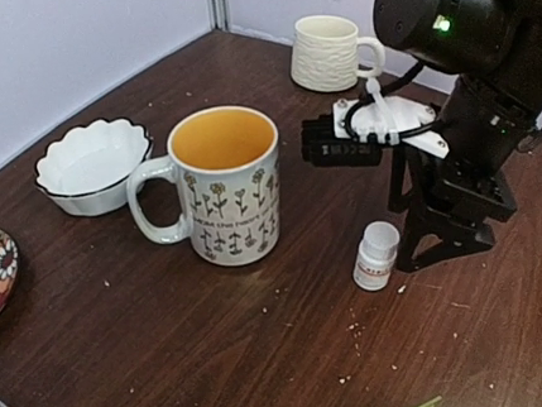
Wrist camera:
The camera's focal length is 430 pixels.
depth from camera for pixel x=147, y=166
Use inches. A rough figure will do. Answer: Around 13 in.
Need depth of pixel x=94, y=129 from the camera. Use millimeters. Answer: Around 490 mm.
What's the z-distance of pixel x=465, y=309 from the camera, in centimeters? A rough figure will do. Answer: Around 35 cm.
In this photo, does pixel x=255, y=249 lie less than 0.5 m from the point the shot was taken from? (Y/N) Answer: Y.
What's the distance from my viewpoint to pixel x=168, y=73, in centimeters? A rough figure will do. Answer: Around 67 cm.
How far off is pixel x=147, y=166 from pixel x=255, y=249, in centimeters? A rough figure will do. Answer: Around 12 cm.
